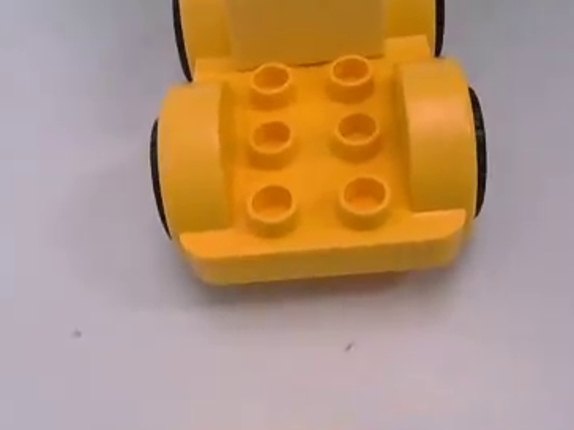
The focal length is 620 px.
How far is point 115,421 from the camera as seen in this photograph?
111 millimetres

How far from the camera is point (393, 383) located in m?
0.109

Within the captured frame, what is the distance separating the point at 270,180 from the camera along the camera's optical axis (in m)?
0.114

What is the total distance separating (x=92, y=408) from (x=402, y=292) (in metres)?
0.063

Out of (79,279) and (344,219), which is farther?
(79,279)

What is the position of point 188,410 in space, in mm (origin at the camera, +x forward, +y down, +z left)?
(111, 36, 18)

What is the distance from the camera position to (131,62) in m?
0.174

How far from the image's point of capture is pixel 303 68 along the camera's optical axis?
132mm

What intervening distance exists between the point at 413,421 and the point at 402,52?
0.245ft

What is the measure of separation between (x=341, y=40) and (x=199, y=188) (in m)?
0.045

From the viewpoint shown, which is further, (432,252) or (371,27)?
(371,27)

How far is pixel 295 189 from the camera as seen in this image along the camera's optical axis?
11.3cm

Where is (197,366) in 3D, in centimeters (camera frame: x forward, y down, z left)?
(11.6, 2.9, 1.7)

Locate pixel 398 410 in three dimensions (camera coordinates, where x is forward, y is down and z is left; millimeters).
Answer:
(106, 35, -20)

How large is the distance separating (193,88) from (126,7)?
0.090 meters

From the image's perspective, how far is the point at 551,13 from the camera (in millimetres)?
167

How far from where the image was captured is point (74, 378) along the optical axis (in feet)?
0.384

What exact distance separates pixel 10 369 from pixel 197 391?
39mm

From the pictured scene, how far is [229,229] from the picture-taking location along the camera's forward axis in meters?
0.110

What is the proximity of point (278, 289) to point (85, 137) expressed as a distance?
0.068 metres

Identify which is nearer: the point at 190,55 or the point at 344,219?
the point at 344,219
